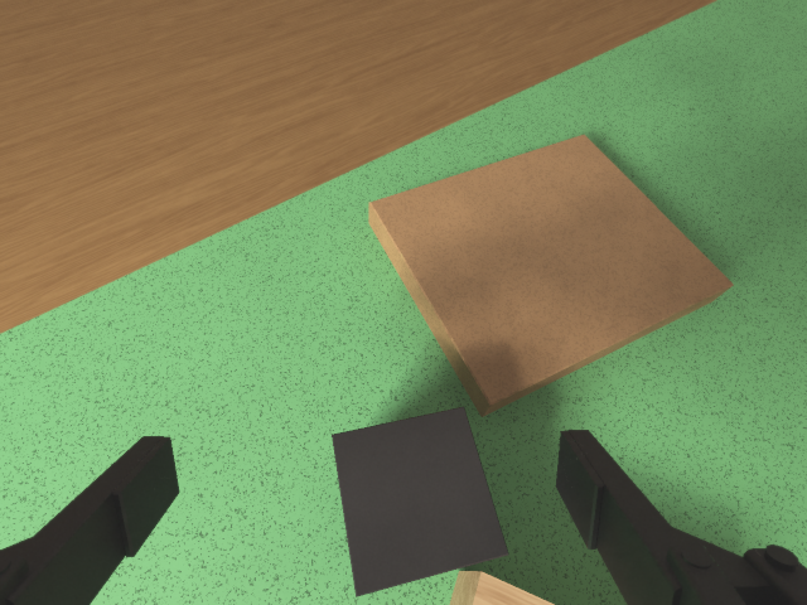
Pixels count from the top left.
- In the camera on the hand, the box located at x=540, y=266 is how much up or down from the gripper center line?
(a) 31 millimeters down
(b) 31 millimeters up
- b
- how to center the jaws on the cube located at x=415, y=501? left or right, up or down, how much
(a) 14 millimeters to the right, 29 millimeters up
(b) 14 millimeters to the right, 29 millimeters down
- b
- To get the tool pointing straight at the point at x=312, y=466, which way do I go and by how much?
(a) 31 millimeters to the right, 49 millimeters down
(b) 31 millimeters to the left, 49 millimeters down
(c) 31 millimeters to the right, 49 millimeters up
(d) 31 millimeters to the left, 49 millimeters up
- b
